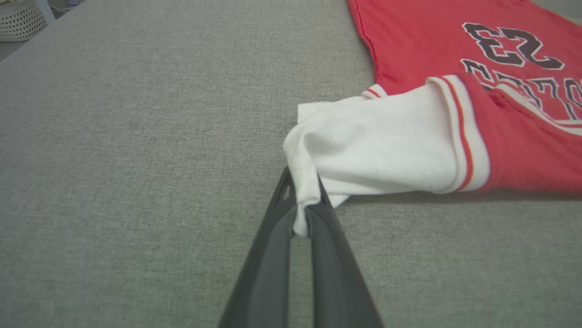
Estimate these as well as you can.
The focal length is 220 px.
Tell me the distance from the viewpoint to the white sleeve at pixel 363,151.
Around 0.114 meters

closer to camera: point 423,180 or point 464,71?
Point 423,180

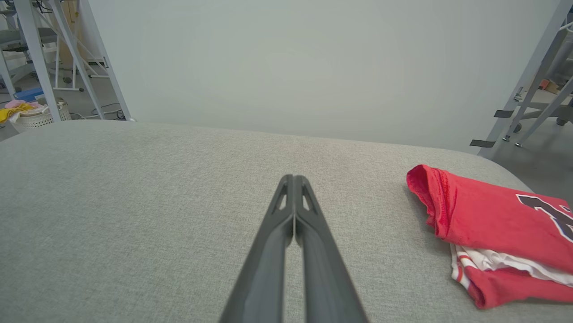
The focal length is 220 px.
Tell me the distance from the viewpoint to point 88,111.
Around 1.528 meters

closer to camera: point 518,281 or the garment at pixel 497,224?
Point 518,281

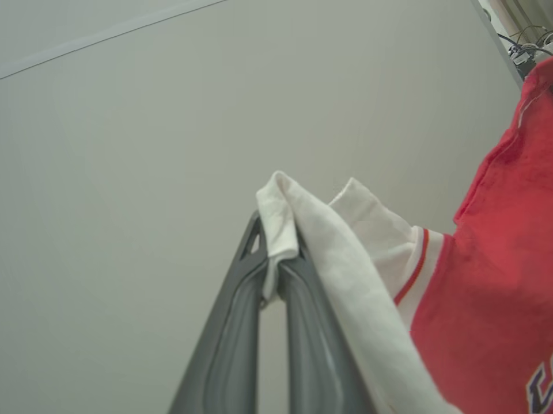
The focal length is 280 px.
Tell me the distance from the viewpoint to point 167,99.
Around 0.432 meters

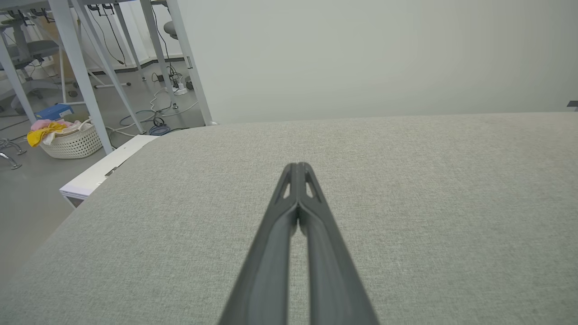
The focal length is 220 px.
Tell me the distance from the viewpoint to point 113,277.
Around 0.214 meters

